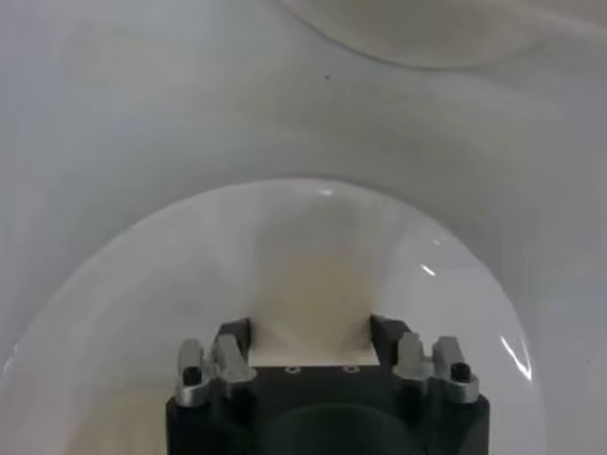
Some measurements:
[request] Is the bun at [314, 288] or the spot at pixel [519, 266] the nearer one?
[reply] bun at [314, 288]
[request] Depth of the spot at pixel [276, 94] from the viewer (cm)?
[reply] 24
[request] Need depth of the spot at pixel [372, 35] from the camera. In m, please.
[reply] 0.25
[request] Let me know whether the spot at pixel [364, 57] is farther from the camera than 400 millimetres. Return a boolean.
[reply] false
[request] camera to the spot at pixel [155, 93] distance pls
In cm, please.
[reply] 23
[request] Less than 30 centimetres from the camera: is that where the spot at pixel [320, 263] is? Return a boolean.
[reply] true
